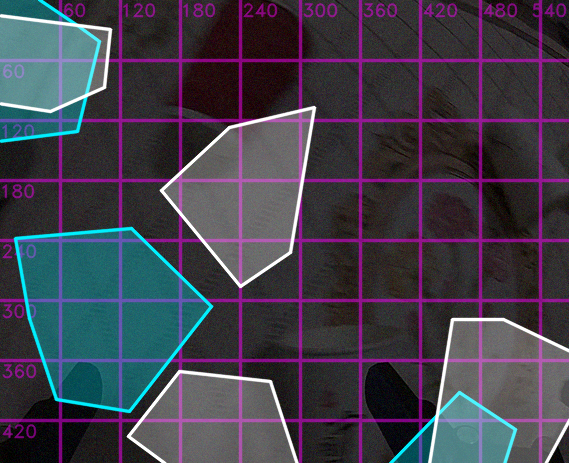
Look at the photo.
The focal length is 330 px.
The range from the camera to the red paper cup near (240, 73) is twenty centimetres.
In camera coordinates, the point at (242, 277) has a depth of twenty-three centimetres.
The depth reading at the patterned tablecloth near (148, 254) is twenty-three centimetres.
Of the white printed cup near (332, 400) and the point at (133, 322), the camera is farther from the point at (133, 322).
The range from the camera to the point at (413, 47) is thirty centimetres.
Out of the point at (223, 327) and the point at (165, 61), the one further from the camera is the point at (165, 61).
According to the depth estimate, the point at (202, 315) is twenty-two centimetres from the camera.
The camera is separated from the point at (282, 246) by twenty-three centimetres.
